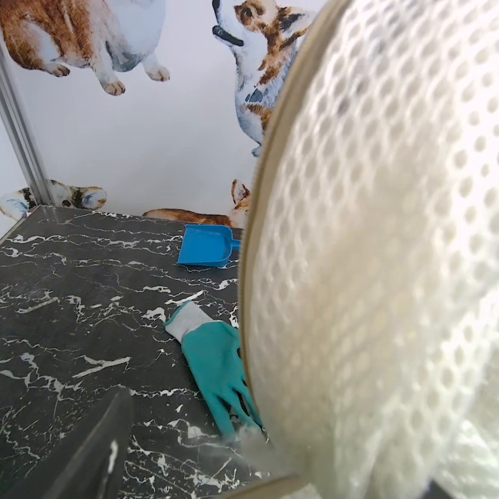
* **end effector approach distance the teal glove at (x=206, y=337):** 0.281 m
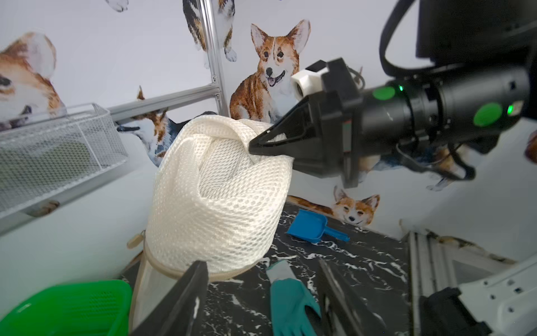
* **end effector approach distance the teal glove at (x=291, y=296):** 0.210 m
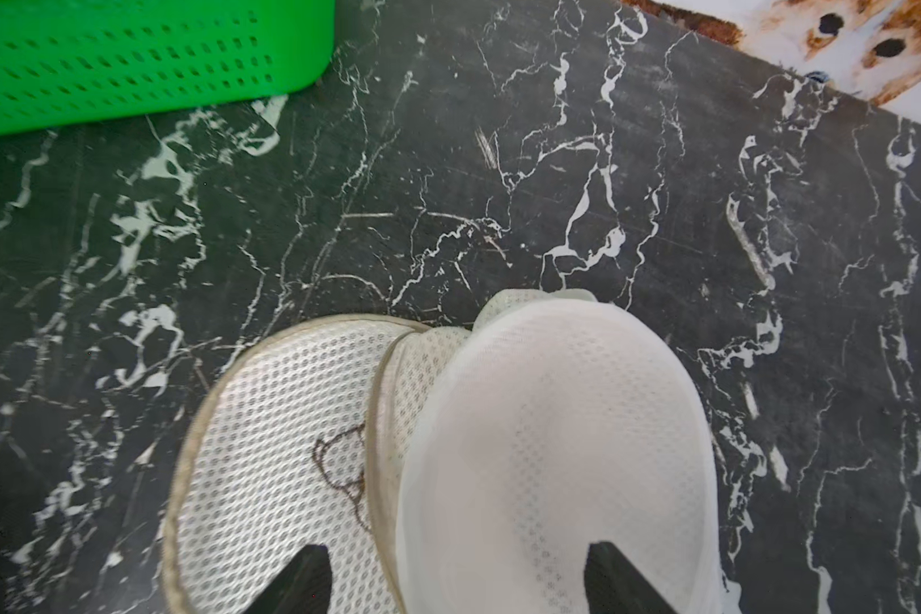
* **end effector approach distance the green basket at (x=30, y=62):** 0.141 m
